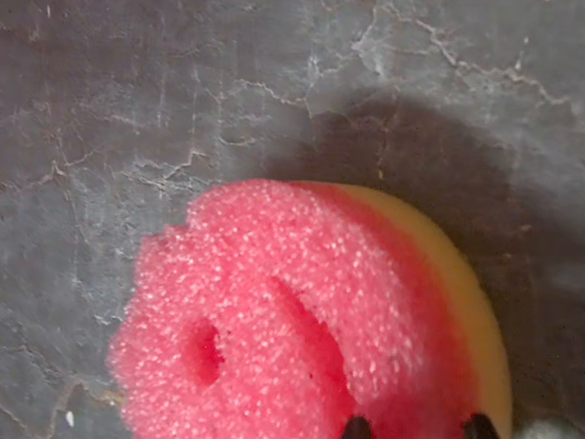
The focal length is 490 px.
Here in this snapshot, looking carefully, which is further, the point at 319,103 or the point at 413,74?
the point at 319,103

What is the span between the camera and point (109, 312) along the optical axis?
23.8 cm

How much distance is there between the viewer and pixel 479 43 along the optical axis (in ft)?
0.37

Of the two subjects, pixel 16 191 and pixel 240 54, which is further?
pixel 16 191

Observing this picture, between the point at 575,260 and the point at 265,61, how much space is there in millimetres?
113

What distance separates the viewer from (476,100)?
11.4 centimetres

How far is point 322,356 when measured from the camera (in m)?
0.10

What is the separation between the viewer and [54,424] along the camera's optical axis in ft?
0.91

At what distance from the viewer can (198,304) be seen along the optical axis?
0.13 meters

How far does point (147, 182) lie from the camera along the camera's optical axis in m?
0.21

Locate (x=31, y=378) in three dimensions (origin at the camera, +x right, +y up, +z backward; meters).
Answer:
(-0.124, -0.072, -0.292)

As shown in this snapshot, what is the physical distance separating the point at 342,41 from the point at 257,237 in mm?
62

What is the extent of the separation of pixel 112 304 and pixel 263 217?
0.462ft

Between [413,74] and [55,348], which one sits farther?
[55,348]

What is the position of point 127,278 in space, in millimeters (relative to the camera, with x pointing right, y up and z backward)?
(-64, -21, -227)

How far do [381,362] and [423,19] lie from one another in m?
0.08

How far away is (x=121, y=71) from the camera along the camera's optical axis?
22.6 cm

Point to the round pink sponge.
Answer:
(296, 346)
